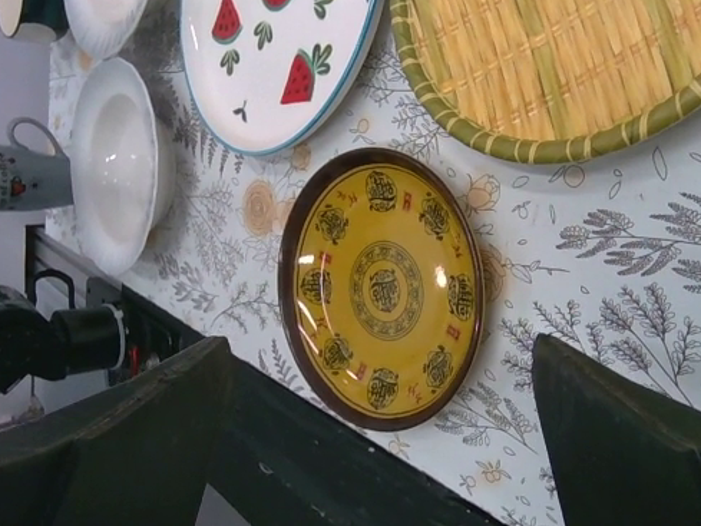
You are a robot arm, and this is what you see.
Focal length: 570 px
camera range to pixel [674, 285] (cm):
21
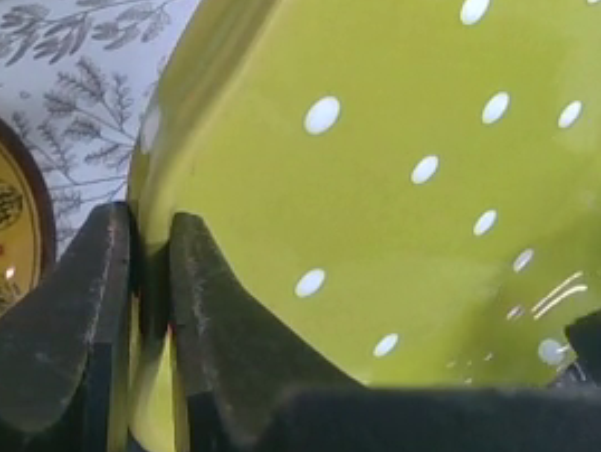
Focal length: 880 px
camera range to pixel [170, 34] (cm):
36
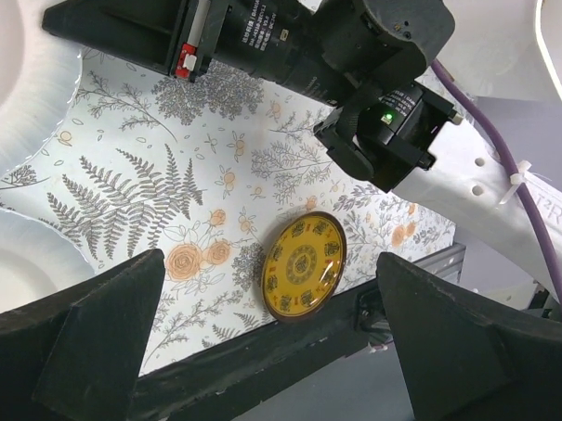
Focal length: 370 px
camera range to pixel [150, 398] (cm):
38
